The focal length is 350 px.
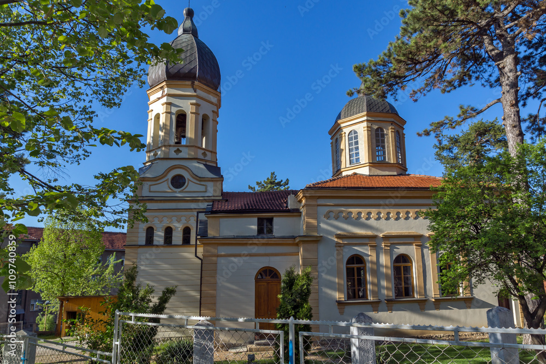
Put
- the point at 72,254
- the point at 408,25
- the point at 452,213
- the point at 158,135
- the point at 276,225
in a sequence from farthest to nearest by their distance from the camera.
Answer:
the point at 72,254, the point at 158,135, the point at 276,225, the point at 408,25, the point at 452,213

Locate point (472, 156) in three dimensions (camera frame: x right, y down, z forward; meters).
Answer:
(8.57, -1.08, 15.21)

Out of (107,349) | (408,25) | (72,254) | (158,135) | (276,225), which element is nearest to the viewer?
(107,349)

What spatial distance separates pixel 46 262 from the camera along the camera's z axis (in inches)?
862

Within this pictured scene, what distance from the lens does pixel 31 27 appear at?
6.62 meters

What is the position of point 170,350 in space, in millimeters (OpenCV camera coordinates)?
(-2758, 4521, 9469)

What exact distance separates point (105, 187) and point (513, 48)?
13.8 metres

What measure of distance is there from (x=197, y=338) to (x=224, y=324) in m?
9.76

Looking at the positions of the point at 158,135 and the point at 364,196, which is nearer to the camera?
the point at 364,196

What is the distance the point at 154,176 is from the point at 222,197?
338 centimetres

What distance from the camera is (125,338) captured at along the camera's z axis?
6.65 m

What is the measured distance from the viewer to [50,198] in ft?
13.1

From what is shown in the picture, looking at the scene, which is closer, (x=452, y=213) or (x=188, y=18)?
(x=452, y=213)

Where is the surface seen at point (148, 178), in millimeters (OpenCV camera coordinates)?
(-5899, -156, 16781)

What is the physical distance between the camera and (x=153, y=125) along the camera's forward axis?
59.4ft

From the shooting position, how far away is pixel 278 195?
1770 centimetres

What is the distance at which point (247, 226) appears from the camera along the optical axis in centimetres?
1486

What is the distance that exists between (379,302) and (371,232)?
268 centimetres

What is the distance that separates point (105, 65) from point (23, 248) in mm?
28061

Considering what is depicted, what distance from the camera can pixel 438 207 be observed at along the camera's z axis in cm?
1016

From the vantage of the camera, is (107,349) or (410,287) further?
(410,287)

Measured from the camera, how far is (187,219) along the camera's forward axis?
16375 mm

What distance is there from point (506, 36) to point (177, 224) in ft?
49.0
